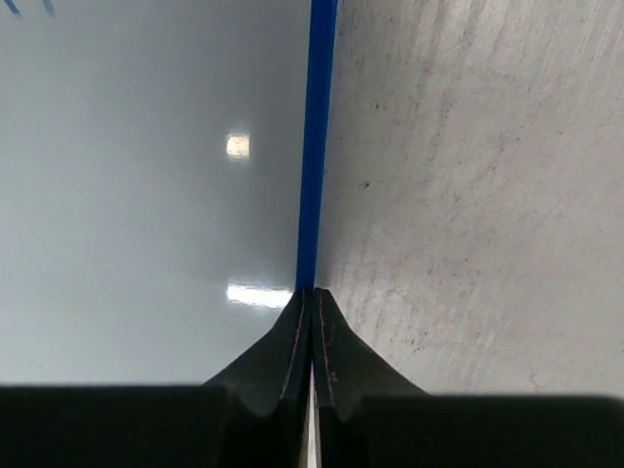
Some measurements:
distance camera to the spot at x=43, y=359 (cm) = 17.7
the spot at x=109, y=329 camera distance (cm) = 16.7
the spot at x=599, y=50 ↔ the spot at x=390, y=426 distance (cm) = 11.6
the spot at x=517, y=145 z distance from camera (cm) = 12.6
depth at the spot at x=320, y=39 (cm) = 11.4
